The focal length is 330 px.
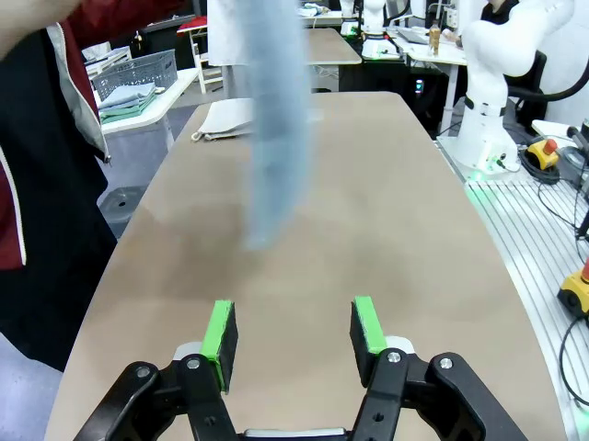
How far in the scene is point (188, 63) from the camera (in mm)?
3890

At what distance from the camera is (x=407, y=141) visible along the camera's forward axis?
0.68 m

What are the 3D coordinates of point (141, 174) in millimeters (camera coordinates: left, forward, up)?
(1197, 2418, 409)

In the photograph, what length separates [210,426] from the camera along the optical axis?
0.07 metres

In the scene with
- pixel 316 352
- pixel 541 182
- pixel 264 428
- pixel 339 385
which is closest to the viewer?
pixel 264 428

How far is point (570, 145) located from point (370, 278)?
996mm

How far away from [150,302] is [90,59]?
387.9 centimetres

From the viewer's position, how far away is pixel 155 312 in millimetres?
398

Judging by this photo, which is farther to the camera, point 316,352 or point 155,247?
point 155,247

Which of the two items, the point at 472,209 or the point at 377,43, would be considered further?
the point at 377,43

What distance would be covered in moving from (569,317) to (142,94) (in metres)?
1.29

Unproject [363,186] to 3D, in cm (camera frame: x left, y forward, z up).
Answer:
(-12.0, 56.5, 6.7)

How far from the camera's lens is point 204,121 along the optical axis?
793mm

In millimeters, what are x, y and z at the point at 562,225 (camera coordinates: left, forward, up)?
(-676, 645, 1)

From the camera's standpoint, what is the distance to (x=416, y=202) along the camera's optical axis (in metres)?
0.52

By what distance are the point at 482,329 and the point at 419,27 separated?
2.90 metres

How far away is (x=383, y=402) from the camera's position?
82 mm

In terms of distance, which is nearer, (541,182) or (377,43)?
(541,182)

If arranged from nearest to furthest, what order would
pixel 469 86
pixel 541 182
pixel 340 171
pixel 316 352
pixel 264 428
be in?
pixel 264 428
pixel 316 352
pixel 340 171
pixel 469 86
pixel 541 182

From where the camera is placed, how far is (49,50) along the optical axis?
0.33m

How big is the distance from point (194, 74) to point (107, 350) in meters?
1.23

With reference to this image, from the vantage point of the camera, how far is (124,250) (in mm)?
490

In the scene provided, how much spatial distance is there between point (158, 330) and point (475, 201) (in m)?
0.72
